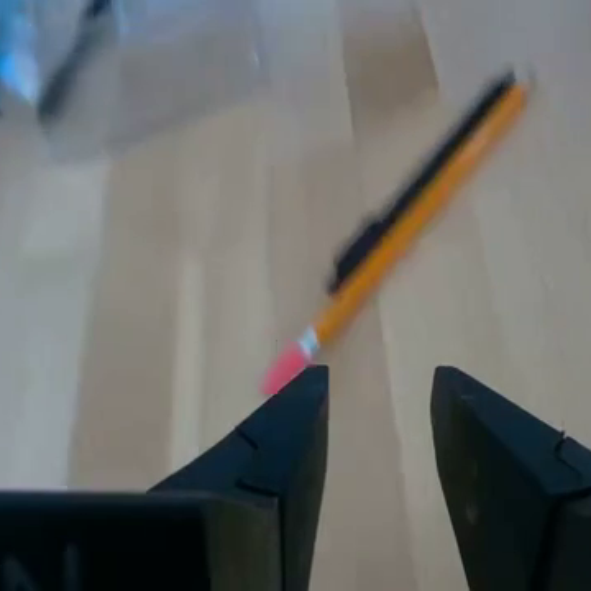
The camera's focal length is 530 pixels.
How far is the pencil from my fingertips?
Answer: 13.7 cm
